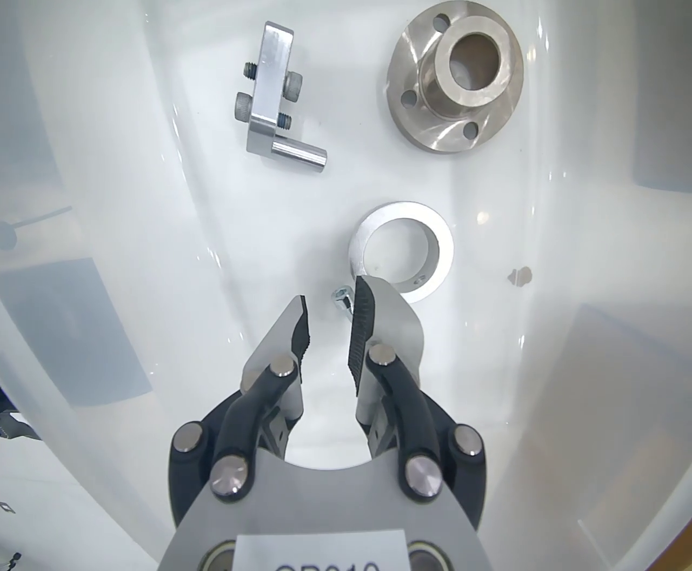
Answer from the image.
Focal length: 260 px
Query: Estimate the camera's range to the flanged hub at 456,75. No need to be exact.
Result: 11cm.
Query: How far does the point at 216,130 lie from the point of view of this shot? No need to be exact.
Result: 12cm.
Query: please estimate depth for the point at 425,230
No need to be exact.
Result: 14cm.
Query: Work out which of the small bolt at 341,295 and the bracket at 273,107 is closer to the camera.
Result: The bracket.
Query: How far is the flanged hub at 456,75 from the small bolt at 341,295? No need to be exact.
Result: 12cm.
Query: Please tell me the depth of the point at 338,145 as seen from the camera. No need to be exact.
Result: 13cm.
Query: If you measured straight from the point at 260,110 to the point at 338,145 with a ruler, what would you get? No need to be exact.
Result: 4cm.
